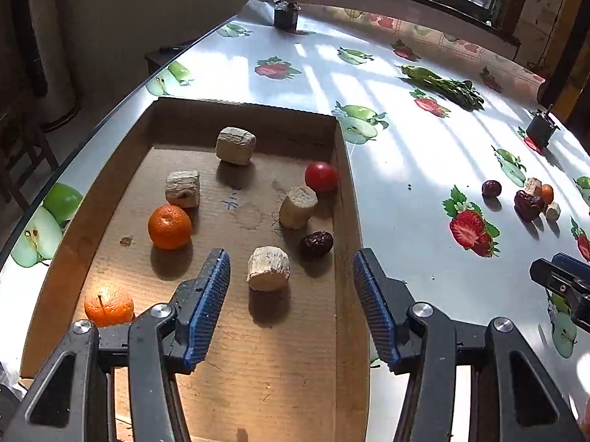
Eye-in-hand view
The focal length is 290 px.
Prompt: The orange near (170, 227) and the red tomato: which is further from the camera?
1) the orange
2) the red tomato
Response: 2) the red tomato

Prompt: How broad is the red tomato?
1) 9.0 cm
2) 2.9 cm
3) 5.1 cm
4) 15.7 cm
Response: 2) 2.9 cm

